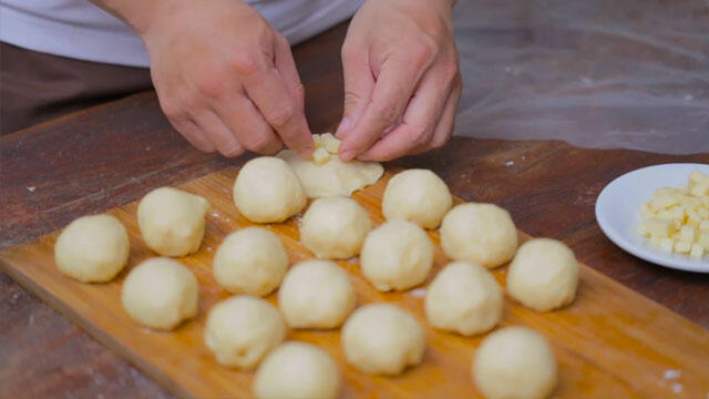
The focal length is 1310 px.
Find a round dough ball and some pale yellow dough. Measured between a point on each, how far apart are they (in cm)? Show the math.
Round dough ball: at (243, 330), depth ~ 71.7 cm
Pale yellow dough: at (332, 174), depth ~ 87.3 cm
Difference in the image plane ~ 10.0 cm
Depth difference = 87.3 - 71.7 = 15.6 cm
Total distance = sqrt(difference in the image plane**2 + depth difference**2) = sqrt(10.0**2 + 15.6**2) = 18.5 cm
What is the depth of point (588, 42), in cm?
109.7
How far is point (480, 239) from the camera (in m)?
0.788
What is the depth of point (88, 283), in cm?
78.3
